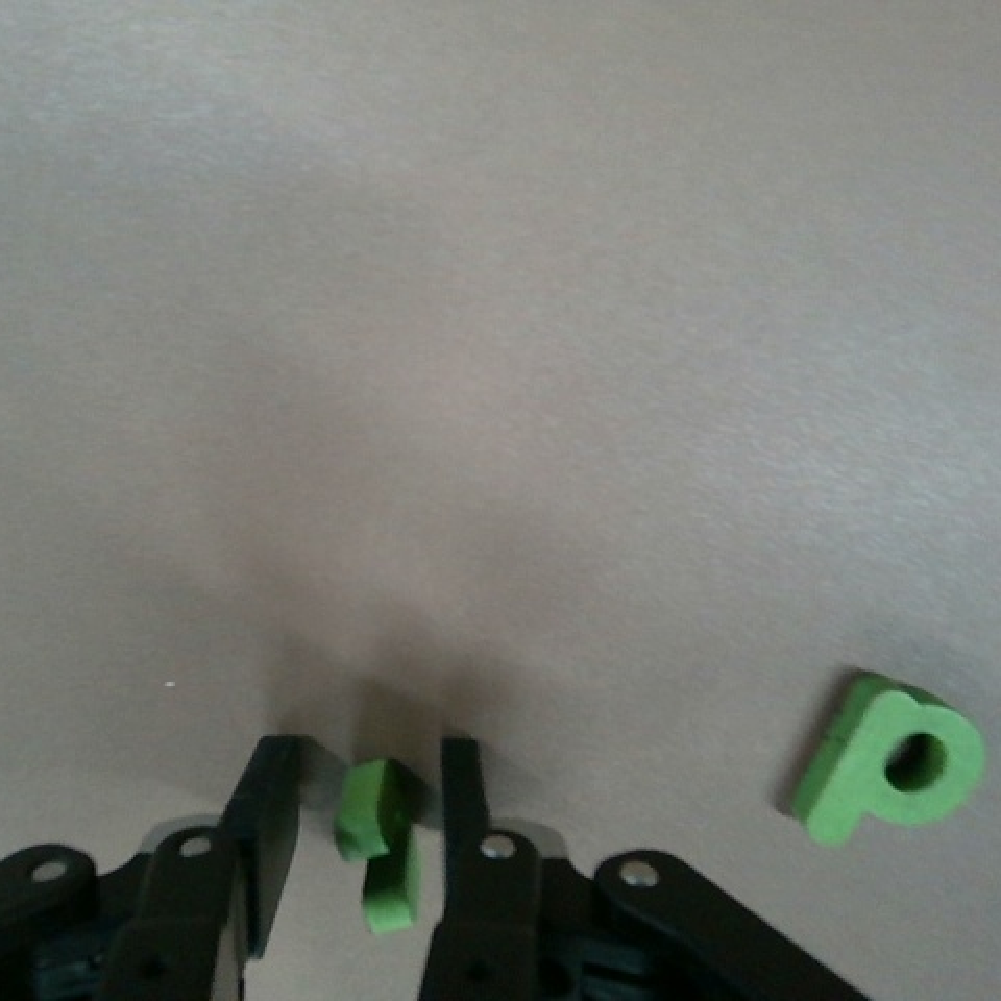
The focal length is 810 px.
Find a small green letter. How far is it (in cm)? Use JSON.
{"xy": [897, 760], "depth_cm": 15.0}
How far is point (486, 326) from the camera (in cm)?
13.9
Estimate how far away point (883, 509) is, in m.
0.14
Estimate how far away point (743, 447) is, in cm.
14.1
